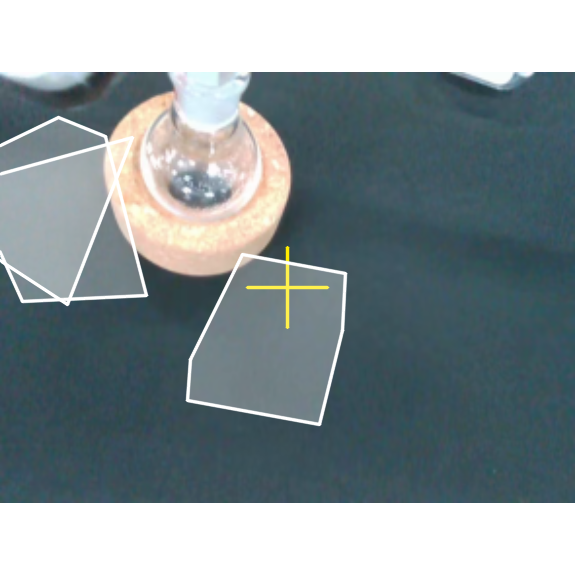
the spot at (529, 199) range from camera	29.7 centimetres
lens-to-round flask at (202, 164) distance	21.4 centimetres
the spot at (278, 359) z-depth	24.6 centimetres
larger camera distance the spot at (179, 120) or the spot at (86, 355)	the spot at (86, 355)
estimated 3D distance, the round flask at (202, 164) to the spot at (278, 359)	9.2 centimetres
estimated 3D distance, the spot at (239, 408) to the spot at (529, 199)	19.0 centimetres
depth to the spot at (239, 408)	23.7 centimetres
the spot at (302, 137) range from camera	28.2 centimetres
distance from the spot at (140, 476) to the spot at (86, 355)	5.5 centimetres
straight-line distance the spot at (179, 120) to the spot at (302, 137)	10.1 centimetres
